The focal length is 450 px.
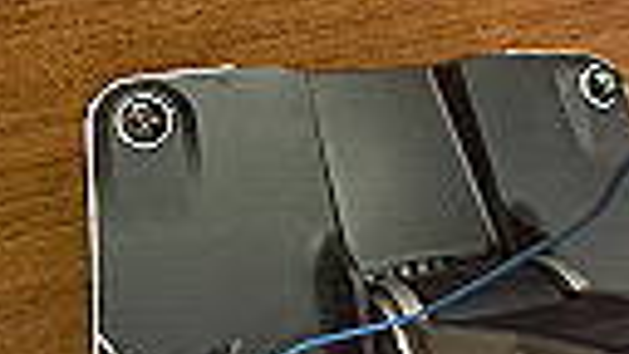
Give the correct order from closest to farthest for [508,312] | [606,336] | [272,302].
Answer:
1. [606,336]
2. [508,312]
3. [272,302]

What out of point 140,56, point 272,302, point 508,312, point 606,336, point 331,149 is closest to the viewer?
point 606,336

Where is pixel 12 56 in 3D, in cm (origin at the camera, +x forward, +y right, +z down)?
(65.0, -45.3, -18.1)

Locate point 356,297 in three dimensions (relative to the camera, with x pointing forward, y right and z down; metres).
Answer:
(0.394, 0.036, 0.106)

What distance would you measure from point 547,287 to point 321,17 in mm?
598

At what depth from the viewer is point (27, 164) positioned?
0.659m

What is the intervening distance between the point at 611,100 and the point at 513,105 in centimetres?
14.1

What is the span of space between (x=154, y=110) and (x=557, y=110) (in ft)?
1.562

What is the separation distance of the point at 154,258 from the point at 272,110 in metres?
0.191

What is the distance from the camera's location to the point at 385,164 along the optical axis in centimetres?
51.8

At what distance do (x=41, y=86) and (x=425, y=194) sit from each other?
0.571m

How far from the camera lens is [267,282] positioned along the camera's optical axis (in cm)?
42.0

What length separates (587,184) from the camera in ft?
1.779

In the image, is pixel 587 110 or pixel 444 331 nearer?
pixel 444 331

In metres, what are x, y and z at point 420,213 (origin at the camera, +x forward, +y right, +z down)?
(0.503, 0.118, 0.041)

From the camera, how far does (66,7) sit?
0.688 m

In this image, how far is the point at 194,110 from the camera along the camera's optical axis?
45.7cm

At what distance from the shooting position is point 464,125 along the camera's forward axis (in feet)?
1.789

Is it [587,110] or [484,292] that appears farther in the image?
[587,110]

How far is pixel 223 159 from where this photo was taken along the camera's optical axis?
0.449 m

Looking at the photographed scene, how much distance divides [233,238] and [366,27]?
1.703 ft

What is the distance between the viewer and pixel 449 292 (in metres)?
0.360

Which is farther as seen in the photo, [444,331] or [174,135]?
[174,135]
